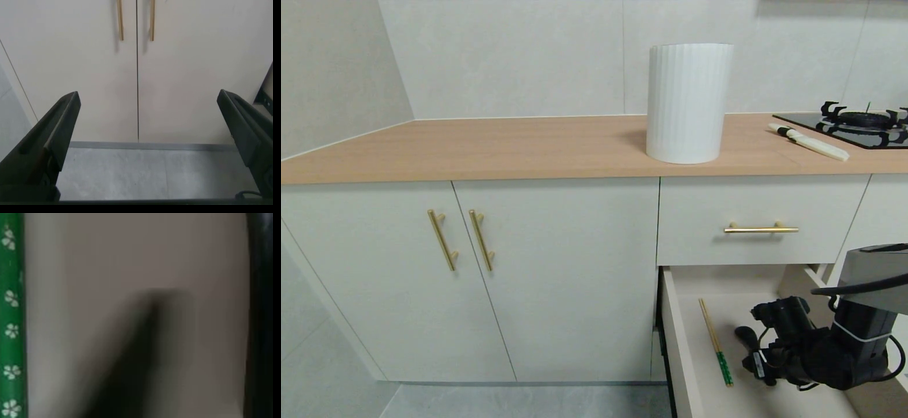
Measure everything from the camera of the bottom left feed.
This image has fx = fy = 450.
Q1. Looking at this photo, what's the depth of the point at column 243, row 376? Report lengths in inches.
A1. 5.3 in

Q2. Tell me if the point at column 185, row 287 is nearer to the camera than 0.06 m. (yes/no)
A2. no

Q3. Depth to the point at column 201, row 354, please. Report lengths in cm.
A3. 13.7 cm

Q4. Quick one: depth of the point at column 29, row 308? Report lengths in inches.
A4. 5.8 in

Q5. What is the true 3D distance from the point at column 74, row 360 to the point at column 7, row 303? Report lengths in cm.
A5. 2.5 cm

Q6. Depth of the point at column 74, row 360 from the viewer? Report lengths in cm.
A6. 14.7 cm

